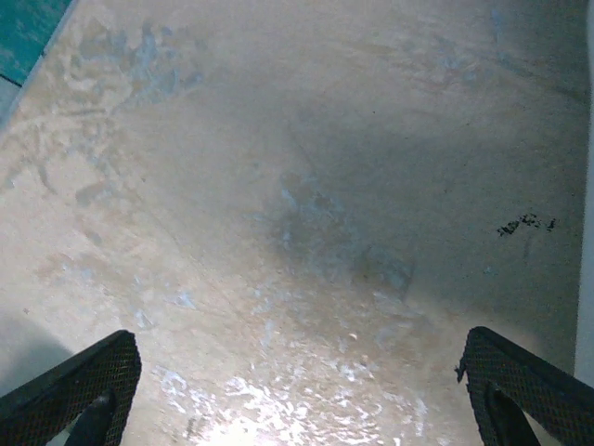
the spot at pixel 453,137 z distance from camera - 15.3 centimetres
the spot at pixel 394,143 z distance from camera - 15.7 centimetres
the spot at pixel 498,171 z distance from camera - 14.8 centimetres
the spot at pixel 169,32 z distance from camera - 18.8 centimetres
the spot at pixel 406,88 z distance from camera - 16.0 centimetres
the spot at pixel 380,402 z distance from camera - 14.4 centimetres
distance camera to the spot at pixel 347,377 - 14.8 centimetres
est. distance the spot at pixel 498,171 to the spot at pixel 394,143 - 4.4 centimetres
